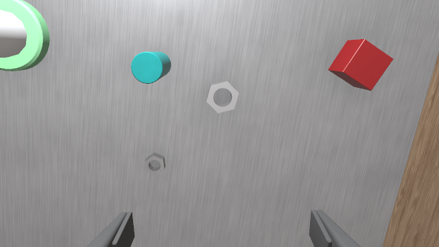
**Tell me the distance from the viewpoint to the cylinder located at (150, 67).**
Estimated at 12.5 inches.

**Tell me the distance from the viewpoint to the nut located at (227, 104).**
Estimated at 16.0 inches.

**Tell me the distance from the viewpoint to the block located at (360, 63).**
Estimated at 14.7 inches.

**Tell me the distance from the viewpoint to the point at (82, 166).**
Estimated at 17.0 inches.

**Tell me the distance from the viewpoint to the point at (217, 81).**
Estimated at 16.3 inches.

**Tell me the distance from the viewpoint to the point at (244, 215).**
Estimated at 18.3 inches.

